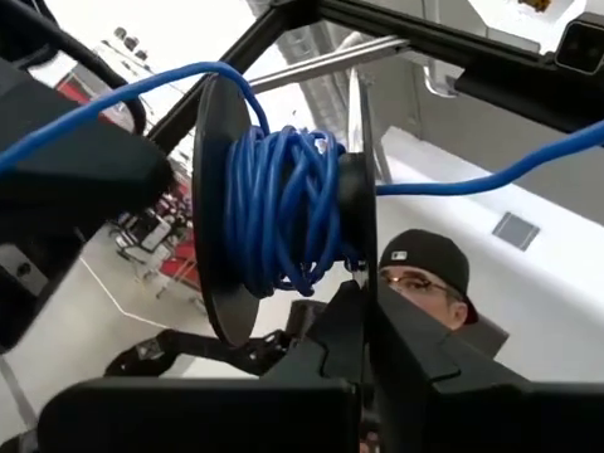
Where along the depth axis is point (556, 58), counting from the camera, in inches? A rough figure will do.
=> Roughly 16 inches
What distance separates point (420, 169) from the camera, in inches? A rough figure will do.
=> Roughly 144 inches
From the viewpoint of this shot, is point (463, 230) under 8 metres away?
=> Yes
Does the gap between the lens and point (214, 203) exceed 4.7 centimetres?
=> Yes
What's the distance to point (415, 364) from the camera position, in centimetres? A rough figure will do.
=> Roughly 6 centimetres
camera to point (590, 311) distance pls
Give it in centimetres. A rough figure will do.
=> Roughly 277 centimetres
